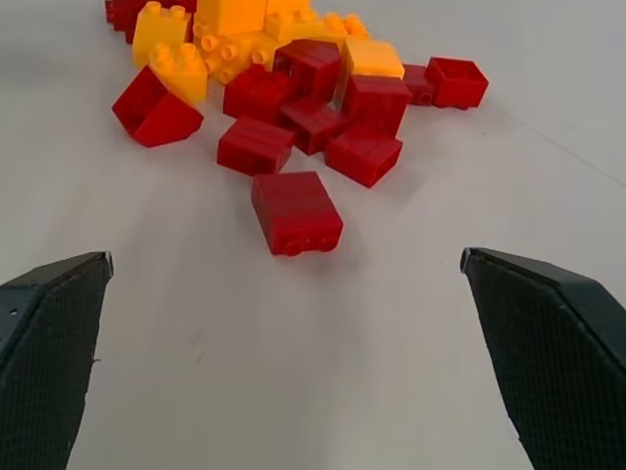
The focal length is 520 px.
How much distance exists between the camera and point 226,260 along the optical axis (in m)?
0.216

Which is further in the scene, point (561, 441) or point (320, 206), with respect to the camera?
point (320, 206)

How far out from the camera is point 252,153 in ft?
0.825

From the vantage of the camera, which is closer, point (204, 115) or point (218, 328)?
point (218, 328)

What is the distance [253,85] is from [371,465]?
8.16 inches

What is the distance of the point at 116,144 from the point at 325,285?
130 mm

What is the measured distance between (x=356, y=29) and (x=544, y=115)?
0.463 feet

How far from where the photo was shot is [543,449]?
3.13 inches

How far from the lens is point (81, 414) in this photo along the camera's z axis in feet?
0.266

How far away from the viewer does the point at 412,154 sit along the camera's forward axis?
0.302 metres

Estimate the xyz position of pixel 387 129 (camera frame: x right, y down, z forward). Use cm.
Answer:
(4.3, -6.1, 30.4)

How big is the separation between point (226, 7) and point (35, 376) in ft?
0.888

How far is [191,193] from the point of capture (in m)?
0.240

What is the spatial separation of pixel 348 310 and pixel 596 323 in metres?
0.142

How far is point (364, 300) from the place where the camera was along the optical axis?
0.215 m

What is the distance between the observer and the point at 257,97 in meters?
0.282

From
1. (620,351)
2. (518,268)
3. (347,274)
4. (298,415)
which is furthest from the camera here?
(347,274)

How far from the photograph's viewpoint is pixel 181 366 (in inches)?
6.91

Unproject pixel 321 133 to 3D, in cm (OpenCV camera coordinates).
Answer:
(0.4, -5.4, 27.7)

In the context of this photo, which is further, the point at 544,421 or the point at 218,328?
the point at 218,328

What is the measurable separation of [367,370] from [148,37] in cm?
23.7

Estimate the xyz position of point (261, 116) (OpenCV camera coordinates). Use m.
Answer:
(-0.029, -0.066, 0.287)

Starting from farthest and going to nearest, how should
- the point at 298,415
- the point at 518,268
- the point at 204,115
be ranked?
the point at 204,115 > the point at 298,415 > the point at 518,268
